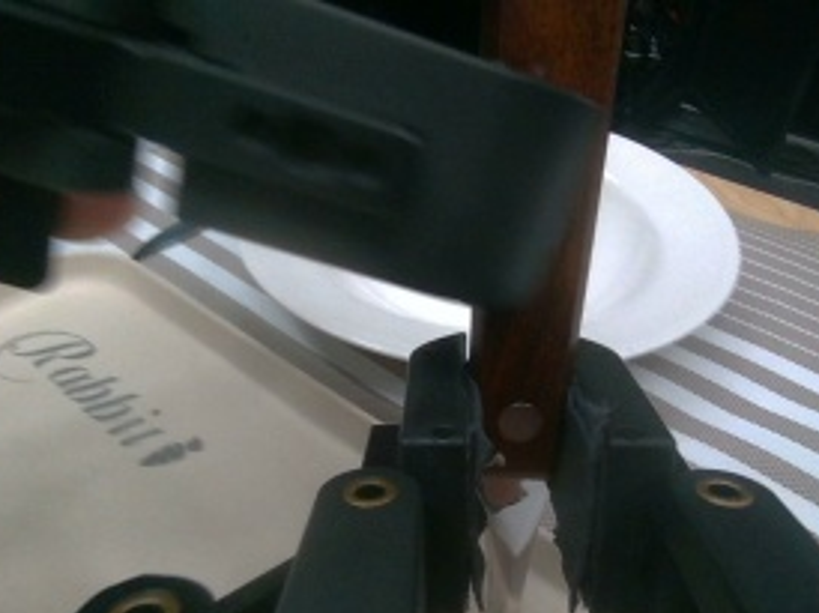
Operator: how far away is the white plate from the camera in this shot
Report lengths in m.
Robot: 0.277 m
